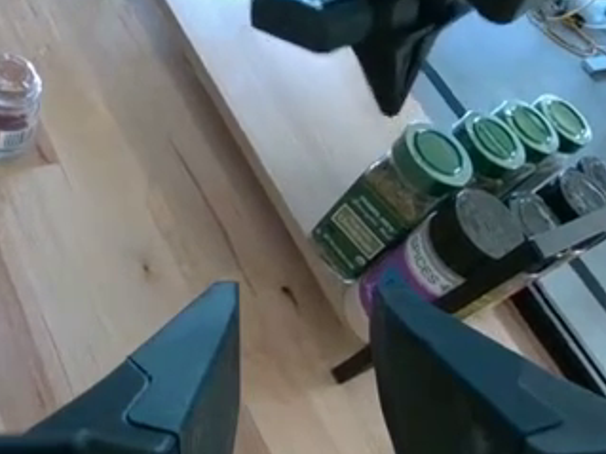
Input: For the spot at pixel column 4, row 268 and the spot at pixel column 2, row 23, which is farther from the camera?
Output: the spot at pixel column 2, row 23
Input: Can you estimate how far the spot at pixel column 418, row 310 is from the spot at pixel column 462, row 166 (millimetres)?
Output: 266 millimeters
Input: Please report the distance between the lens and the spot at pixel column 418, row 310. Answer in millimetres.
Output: 94 millimeters
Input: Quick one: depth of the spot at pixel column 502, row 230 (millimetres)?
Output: 323 millimeters
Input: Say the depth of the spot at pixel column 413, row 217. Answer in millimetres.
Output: 351 millimeters
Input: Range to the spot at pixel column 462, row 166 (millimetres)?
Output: 346 millimeters
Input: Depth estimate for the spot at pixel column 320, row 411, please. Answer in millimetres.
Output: 396 millimeters
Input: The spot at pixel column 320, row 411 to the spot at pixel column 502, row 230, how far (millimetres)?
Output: 164 millimeters
